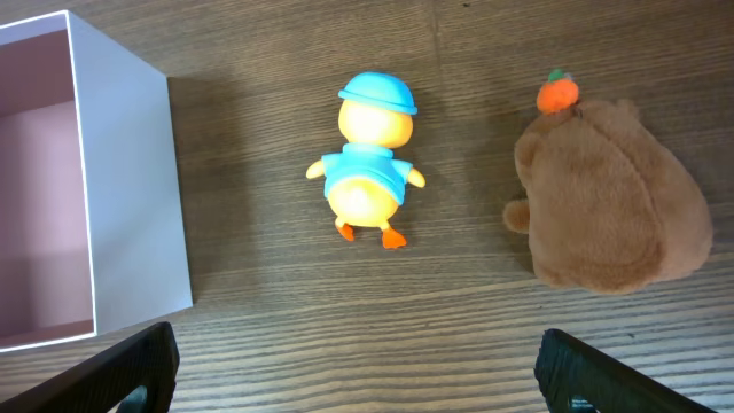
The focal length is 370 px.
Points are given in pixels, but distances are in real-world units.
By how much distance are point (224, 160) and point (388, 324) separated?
178mm

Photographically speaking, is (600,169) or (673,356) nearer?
(600,169)

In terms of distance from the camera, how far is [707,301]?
243 millimetres

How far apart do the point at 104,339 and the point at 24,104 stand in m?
0.21

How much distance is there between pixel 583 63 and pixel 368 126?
0.17m

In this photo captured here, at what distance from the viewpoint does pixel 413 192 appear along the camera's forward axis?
0.897 ft

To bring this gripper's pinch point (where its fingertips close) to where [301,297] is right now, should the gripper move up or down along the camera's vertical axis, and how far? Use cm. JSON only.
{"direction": "down", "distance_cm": 3.4}

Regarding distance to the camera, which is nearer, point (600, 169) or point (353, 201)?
point (600, 169)

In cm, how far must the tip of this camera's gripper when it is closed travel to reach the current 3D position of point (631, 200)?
15.6

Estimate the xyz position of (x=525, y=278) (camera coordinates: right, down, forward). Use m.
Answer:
(0.113, 0.051, 0.258)

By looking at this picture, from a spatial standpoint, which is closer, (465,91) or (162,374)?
(162,374)

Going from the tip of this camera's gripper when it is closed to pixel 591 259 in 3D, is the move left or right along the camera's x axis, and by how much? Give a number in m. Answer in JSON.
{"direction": "right", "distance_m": 0.118}

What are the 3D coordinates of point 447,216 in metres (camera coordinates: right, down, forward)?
(0.061, 0.008, 0.269)

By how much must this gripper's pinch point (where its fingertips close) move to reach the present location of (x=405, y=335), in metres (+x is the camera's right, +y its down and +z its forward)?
(0.030, 0.058, 0.170)

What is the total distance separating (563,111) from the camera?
218mm

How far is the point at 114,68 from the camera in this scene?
0.806 feet

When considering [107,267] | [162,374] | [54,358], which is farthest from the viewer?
[54,358]

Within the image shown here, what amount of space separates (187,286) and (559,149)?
273mm

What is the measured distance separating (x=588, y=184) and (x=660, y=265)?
0.05 metres

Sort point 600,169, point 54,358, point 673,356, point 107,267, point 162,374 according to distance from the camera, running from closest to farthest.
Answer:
1. point 162,374
2. point 600,169
3. point 107,267
4. point 673,356
5. point 54,358

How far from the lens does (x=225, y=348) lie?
28.0cm

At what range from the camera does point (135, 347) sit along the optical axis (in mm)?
78

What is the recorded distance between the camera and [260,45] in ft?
0.98

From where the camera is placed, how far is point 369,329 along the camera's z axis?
268 mm

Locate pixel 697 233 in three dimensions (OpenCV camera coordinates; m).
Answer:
(0.160, 0.013, 0.177)

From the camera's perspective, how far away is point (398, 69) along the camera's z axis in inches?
11.15
